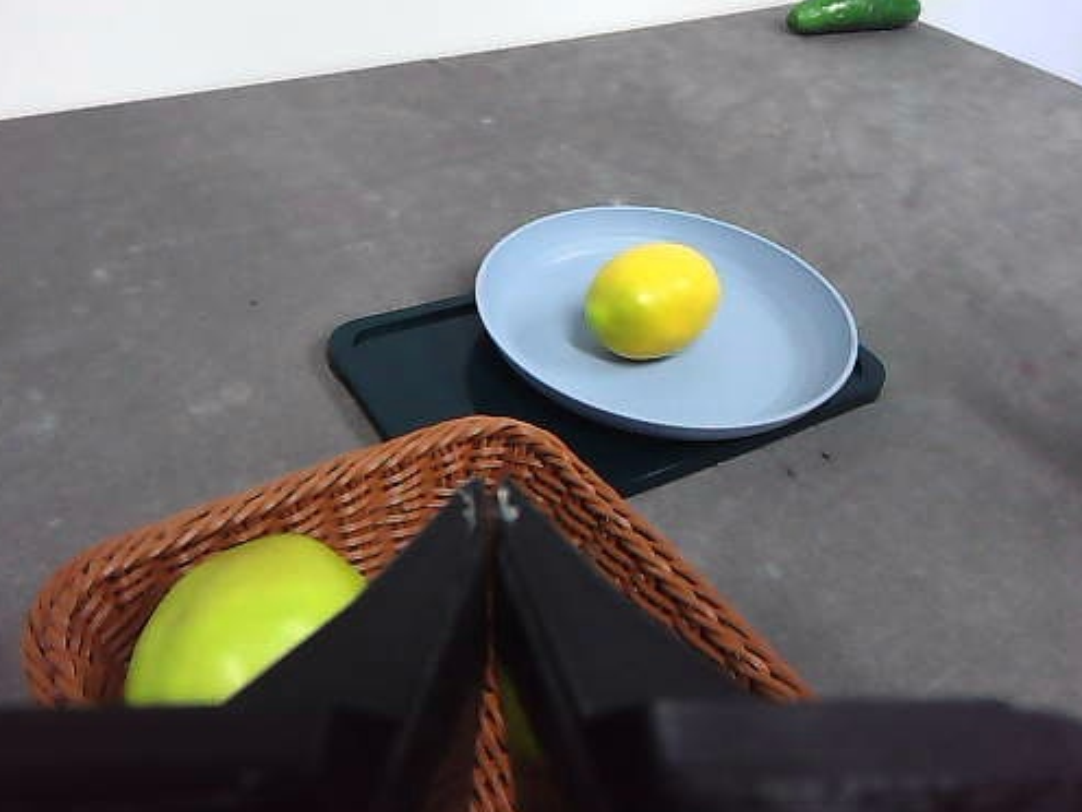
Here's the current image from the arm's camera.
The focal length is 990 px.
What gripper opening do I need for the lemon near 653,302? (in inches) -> Around 2.8 inches
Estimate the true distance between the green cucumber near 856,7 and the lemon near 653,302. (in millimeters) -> Around 656 millimeters
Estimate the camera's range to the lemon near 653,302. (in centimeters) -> Around 49.3 centimeters
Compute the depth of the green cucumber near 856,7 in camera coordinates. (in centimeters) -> Around 100.0 centimeters
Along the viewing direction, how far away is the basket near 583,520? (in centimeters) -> Around 36.5 centimeters
